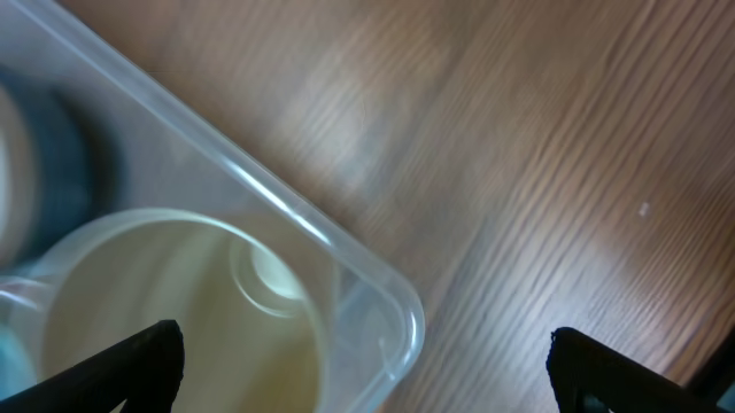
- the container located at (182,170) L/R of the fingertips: left
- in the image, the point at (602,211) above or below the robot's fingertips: above
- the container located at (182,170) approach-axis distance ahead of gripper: 0.192 metres
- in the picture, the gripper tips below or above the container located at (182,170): below
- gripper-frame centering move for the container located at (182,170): left: 0.140 metres / down: 0.025 metres
